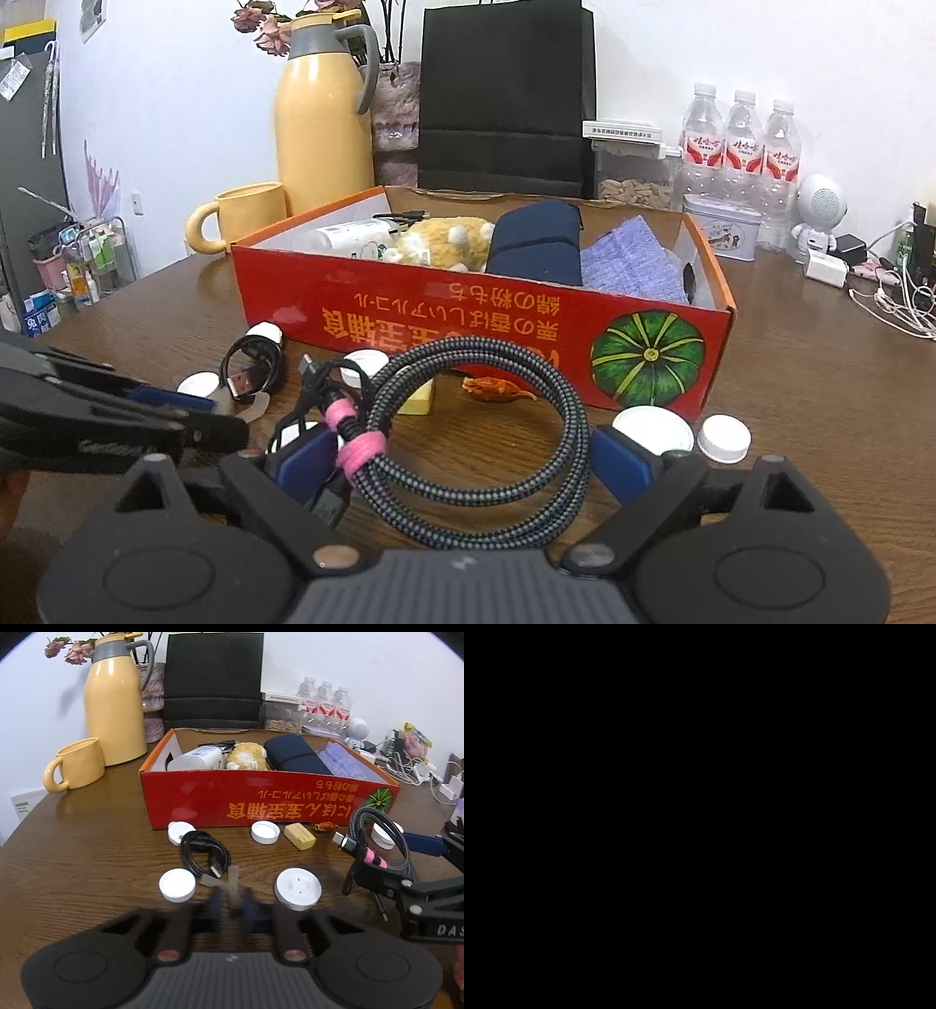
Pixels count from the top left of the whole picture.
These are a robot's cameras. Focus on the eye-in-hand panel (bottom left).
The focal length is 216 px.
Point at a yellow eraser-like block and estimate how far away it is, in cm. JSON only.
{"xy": [299, 836], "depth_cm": 21.9}
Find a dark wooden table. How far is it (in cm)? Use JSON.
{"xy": [87, 858], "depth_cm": 19.5}
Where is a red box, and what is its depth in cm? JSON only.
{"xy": [261, 803], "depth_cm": 22.3}
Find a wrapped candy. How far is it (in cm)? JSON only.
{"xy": [324, 826], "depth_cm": 23.8}
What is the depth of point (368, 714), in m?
0.57
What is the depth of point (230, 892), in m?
0.17
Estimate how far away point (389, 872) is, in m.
0.12
